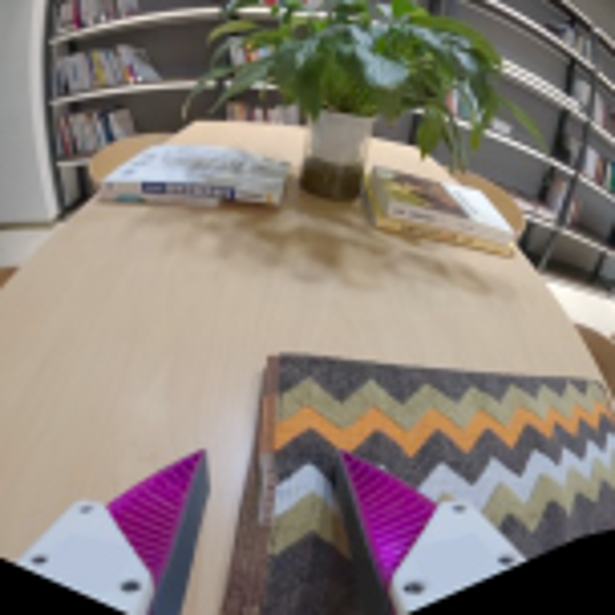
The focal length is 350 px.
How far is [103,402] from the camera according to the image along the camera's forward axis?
0.203m

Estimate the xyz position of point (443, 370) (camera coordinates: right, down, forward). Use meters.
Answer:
(0.103, 0.046, 0.251)

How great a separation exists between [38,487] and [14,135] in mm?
2259

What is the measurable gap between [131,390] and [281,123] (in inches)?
68.22

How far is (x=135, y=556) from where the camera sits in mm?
68

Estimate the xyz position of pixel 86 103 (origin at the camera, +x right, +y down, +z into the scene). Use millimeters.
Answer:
(-1327, -1310, 1609)

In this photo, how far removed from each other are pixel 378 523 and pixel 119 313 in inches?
10.26

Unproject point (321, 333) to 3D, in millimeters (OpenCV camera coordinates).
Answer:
(12, 21, 287)

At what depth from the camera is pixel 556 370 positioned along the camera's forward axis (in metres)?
0.296

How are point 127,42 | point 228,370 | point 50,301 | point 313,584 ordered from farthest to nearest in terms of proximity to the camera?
point 127,42, point 50,301, point 228,370, point 313,584

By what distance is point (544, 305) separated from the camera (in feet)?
1.272

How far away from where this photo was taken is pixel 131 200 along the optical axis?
0.436m

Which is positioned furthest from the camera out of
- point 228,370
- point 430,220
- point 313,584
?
point 430,220

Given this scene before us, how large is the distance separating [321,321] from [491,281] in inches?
9.86

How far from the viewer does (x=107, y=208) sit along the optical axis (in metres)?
0.420

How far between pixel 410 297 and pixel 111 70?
201.1cm

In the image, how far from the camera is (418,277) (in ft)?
1.240

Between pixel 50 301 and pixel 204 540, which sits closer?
pixel 204 540

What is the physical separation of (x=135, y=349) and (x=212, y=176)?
29.3 centimetres

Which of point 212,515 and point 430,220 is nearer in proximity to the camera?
point 212,515

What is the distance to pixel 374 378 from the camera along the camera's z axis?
0.773ft

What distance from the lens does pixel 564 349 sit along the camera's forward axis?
0.324 meters

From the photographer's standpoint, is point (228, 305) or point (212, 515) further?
point (228, 305)
